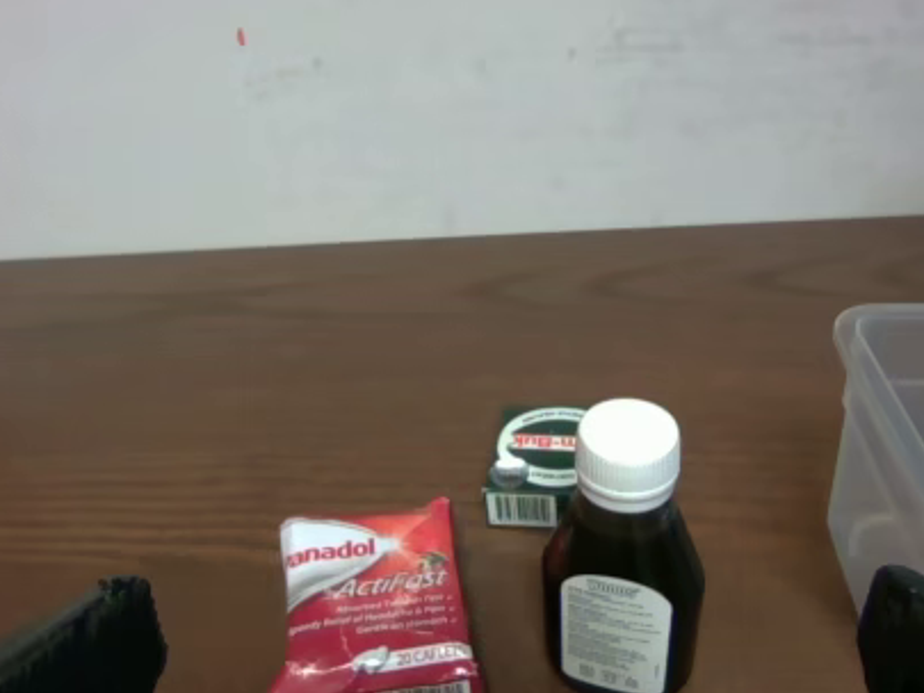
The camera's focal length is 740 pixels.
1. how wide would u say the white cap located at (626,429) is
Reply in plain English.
The span of the white cap located at (626,429) from edge to edge is 29 millimeters.
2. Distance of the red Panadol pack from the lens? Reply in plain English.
The camera sees the red Panadol pack at a depth of 237 millimeters.
